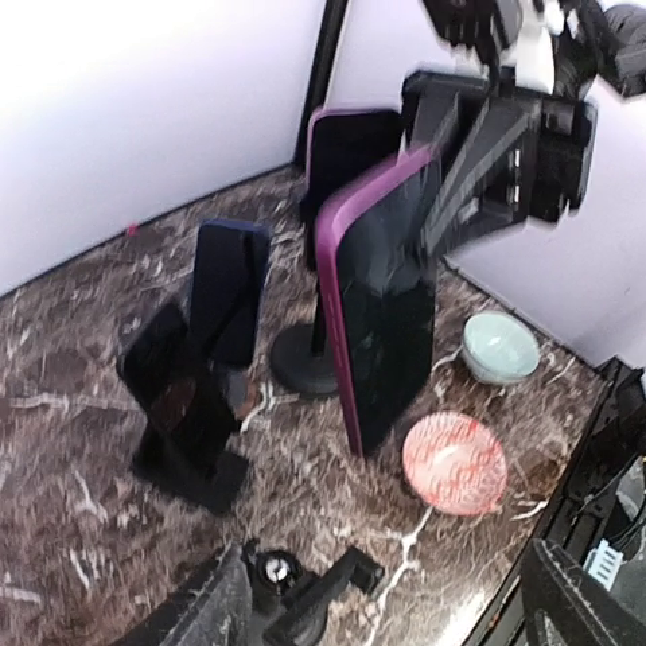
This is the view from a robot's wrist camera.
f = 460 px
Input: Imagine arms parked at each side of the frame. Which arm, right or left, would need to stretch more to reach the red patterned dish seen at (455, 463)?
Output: left
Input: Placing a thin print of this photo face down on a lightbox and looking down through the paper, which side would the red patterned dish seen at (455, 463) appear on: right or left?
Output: left
